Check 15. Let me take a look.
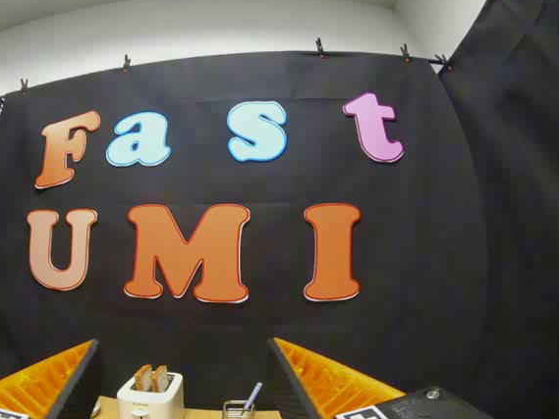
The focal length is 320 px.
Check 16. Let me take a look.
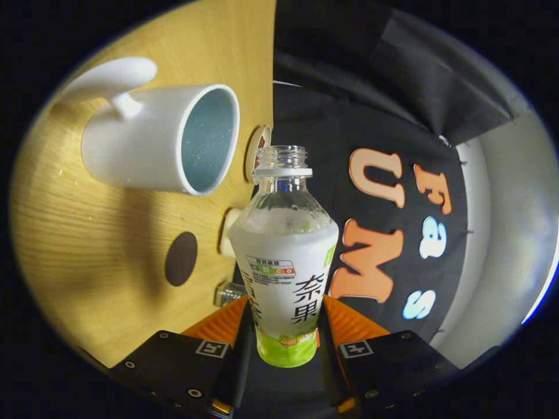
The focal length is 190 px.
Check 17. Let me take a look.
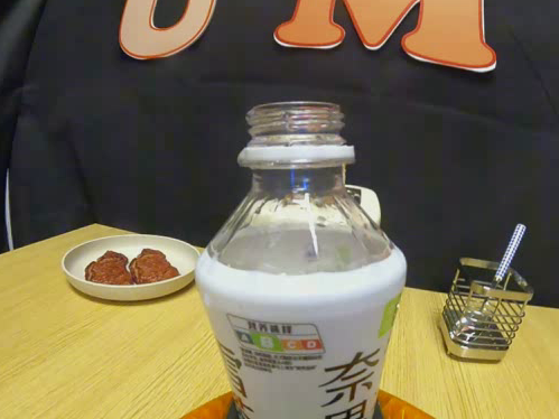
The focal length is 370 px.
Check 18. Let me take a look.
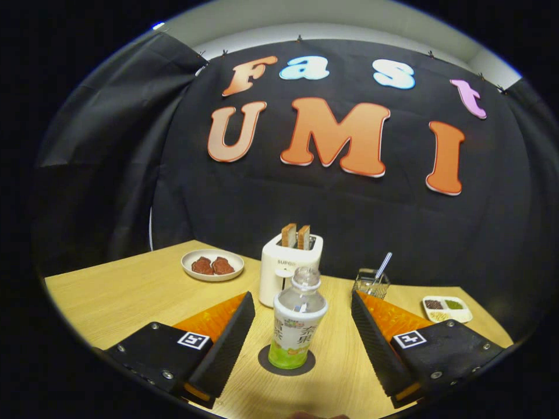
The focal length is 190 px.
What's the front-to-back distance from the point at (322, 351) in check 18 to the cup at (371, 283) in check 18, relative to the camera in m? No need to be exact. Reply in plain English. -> Approximately 0.14 metres.
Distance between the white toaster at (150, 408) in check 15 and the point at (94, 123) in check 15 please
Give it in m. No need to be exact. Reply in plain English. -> approx 1.07 metres
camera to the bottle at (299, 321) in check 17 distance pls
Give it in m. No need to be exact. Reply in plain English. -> About 0.07 metres from the camera.
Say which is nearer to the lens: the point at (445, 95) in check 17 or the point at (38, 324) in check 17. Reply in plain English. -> The point at (38, 324) in check 17 is the nearer one.
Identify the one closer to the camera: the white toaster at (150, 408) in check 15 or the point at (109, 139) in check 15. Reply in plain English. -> The white toaster at (150, 408) in check 15 sits closer.
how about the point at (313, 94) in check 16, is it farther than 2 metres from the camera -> no
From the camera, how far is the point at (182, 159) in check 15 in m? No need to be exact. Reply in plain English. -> The point at (182, 159) in check 15 sits about 0.92 metres away.
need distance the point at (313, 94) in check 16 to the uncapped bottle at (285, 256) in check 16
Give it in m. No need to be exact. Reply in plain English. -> ~1.09 metres
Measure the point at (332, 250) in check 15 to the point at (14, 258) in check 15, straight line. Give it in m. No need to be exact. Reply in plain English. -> Approximately 1.03 metres.
